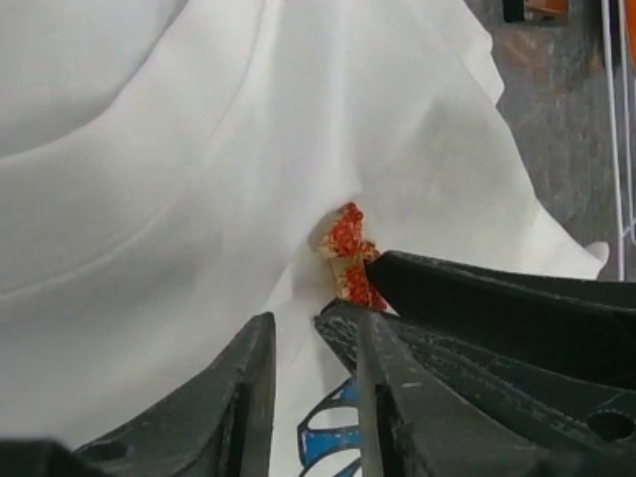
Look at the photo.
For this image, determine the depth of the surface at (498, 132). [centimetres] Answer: 24.6
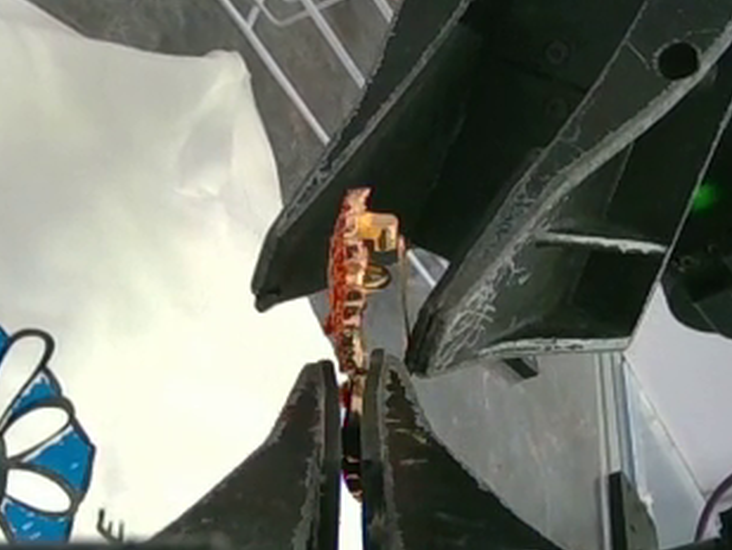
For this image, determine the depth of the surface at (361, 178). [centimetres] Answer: 18.0
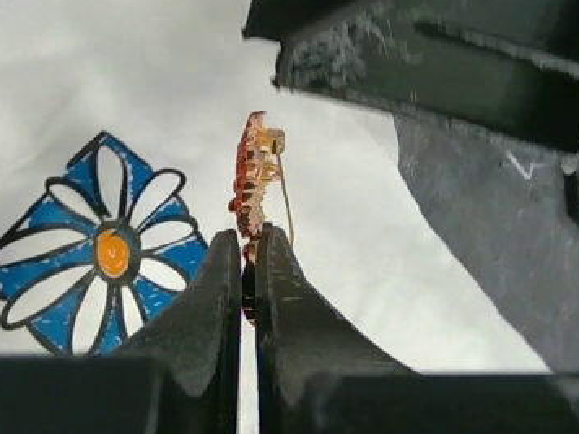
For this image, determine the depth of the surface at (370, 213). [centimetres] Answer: 32.9
